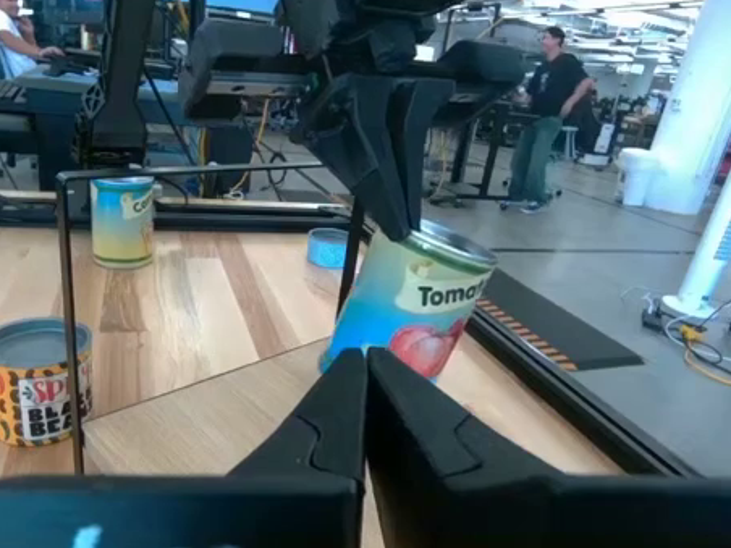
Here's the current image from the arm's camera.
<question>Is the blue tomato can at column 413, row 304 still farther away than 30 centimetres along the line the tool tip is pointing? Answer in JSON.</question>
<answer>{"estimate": false}</answer>
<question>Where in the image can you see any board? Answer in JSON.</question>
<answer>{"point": [204, 422]}</answer>
